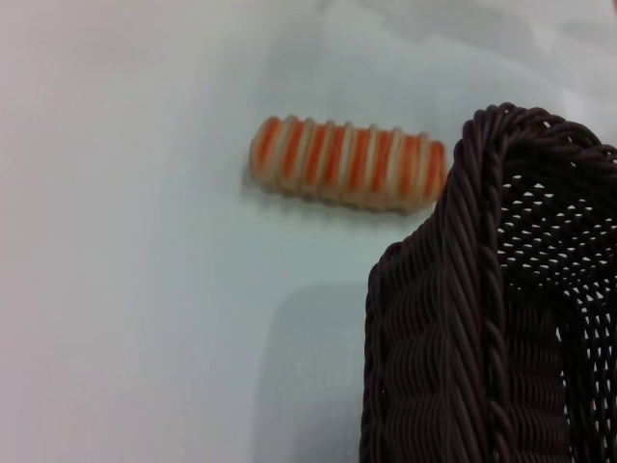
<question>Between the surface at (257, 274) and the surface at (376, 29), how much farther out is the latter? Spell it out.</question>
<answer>Seven centimetres</answer>
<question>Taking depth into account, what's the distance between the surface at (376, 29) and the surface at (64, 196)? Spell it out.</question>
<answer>Seventeen centimetres</answer>
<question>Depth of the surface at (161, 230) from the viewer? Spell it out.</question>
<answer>Twenty-three centimetres</answer>
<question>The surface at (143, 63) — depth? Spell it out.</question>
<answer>Twenty-seven centimetres</answer>
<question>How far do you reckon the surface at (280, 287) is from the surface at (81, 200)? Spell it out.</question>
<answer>Nine centimetres</answer>
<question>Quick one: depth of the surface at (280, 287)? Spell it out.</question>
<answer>Twenty-two centimetres</answer>
